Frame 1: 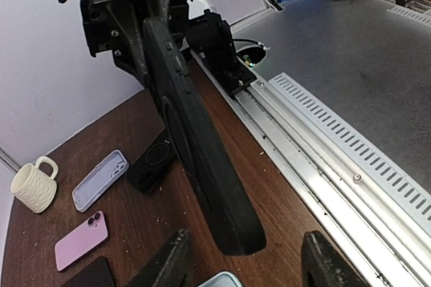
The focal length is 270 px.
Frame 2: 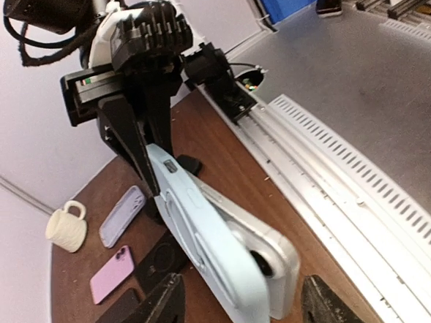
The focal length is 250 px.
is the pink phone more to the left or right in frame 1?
left

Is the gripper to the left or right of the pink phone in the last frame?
right

